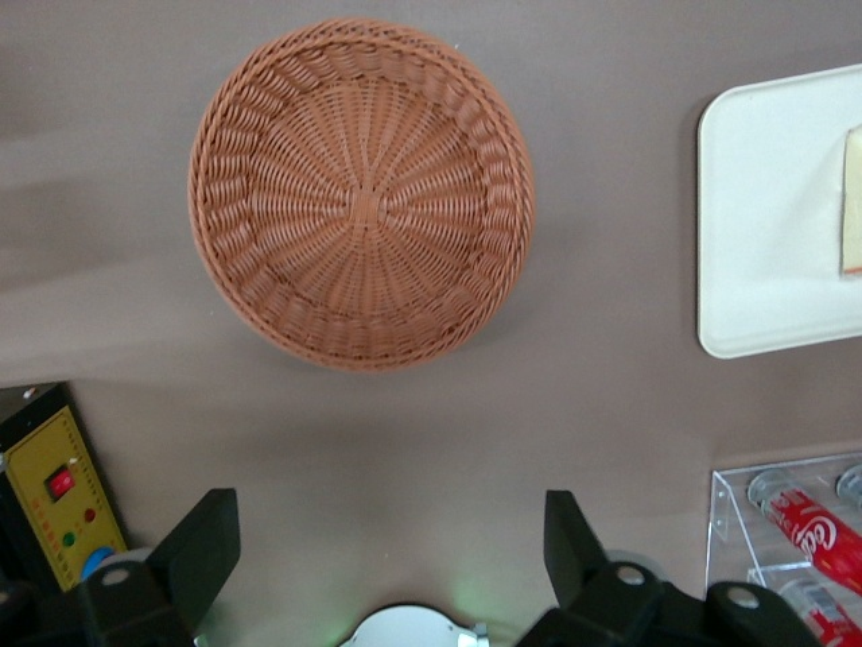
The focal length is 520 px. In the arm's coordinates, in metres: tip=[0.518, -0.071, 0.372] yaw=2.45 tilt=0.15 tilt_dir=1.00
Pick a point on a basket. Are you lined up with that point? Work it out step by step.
Basket: pixel (361, 190)
Where the gripper would land: (412, 268)
Gap right in the image ~ -0.044 m
Gap up in the image ~ 0.073 m
Image right, in the arm's axes = (cos(yaw), sin(yaw)) = (cos(2.45), sin(2.45)) = (-0.770, 0.638)
Image up, in the arm's axes = (-sin(yaw), cos(yaw)) = (-0.638, -0.770)
Move = gap right * image right + gap up * image up = -0.044 * (-0.770, 0.638) + 0.073 * (-0.638, -0.770) = (-0.013, -0.084) m
New position = tip + move = (0.518, -0.071) + (-0.013, -0.084) = (0.505, -0.155) m
Length of the move = sqrt((-0.013)**2 + (-0.084)**2) = 0.085 m
Lined up (within 0.02 m)? 0.085 >= 0.02, so no
